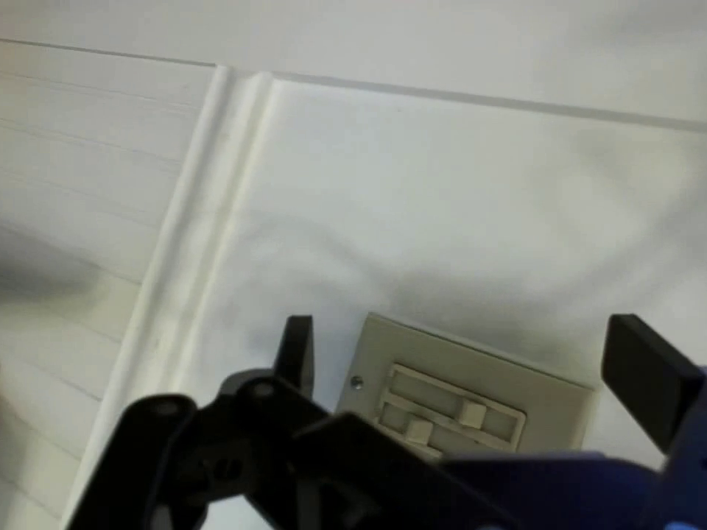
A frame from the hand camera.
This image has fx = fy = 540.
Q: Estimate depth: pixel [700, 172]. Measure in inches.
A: 10.0
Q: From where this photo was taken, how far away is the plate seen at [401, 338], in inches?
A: 10.6
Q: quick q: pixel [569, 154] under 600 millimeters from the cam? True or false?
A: true
